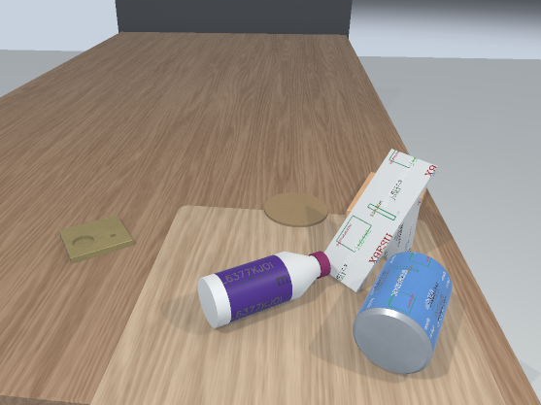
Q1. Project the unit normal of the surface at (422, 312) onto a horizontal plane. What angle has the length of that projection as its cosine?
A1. about 58 degrees

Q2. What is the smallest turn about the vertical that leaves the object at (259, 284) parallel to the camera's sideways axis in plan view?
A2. about 30 degrees

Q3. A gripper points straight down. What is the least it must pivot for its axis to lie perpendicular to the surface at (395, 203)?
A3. about 46 degrees

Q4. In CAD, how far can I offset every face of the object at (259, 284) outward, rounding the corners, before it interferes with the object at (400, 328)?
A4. about 5 cm

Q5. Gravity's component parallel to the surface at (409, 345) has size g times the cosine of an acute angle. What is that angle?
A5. about 0 degrees

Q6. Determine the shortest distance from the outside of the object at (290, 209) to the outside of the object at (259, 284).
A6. about 11 cm

